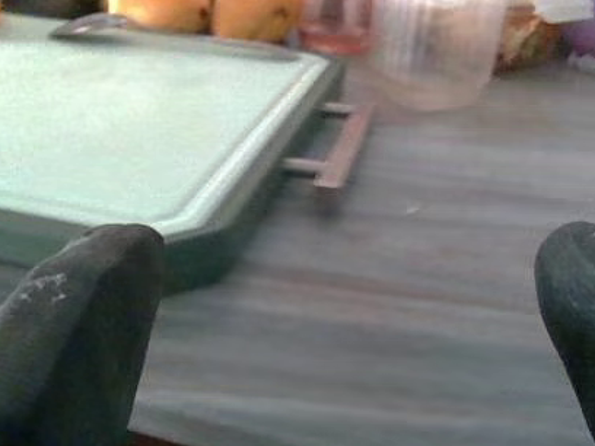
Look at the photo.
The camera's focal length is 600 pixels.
nearer the camera? the spot at pixel (505, 414) or the spot at pixel (73, 305)
Answer:
The spot at pixel (73, 305)
What depth would a depth sensor at the camera report for the spot at pixel (394, 236)?
Answer:
266 mm
The spot at pixel (394, 236) from the spot at pixel (172, 136), distance?
Answer:
120 mm
